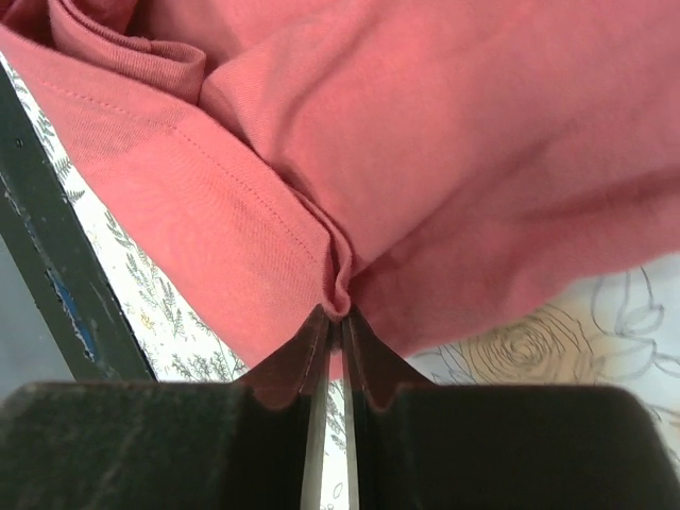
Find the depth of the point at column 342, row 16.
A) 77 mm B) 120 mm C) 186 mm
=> B)
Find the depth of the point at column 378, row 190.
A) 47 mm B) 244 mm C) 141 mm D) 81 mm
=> C)
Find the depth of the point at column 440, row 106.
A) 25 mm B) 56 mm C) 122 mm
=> C)
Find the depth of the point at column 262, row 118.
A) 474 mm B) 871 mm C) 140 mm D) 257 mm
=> C)
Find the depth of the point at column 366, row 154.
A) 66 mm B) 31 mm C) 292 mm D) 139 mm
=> D)
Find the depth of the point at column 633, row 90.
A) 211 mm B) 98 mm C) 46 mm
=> B)
